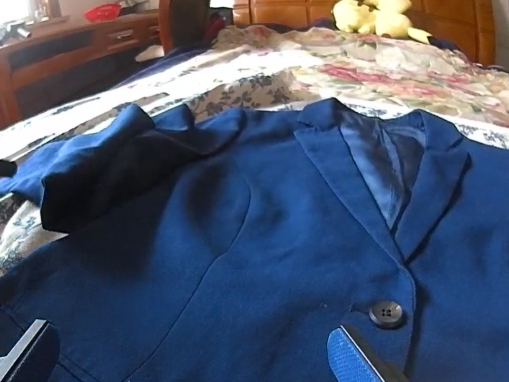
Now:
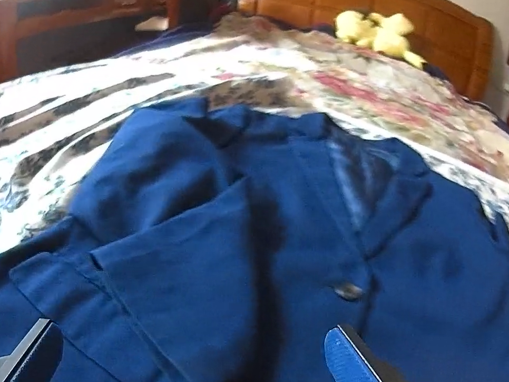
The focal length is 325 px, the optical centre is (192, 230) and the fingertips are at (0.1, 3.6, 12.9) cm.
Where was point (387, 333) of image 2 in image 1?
[447, 362]
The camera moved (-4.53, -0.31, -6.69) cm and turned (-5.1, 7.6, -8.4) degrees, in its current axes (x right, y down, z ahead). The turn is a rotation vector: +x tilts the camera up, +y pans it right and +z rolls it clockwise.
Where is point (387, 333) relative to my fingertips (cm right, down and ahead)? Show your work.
Match in image 1: (447, 362)
Lens distortion: too large to triangulate
Depth by eye ≈ 19.8 cm
Right of the camera ≈ 14.2 cm
Down from the camera ≈ 7.6 cm
Offset = (right, down, depth) - fingertips = (14.2, 7.6, 19.8) - (0.1, 3.6, 12.9) = (14.1, 4.0, 6.9) cm
Is that point where the fingertips would close? no
